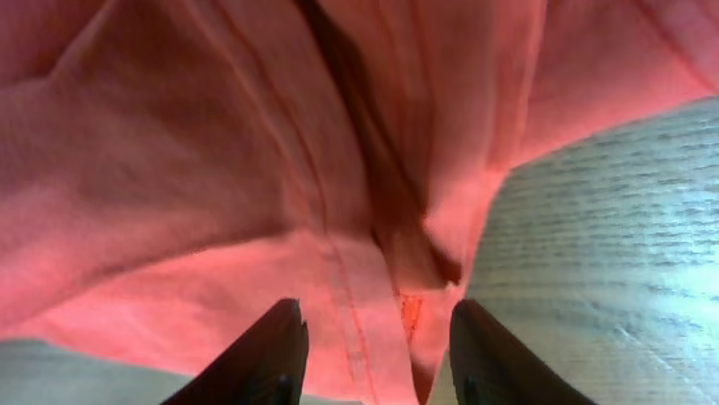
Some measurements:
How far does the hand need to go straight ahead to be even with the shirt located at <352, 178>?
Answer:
roughly 36 mm
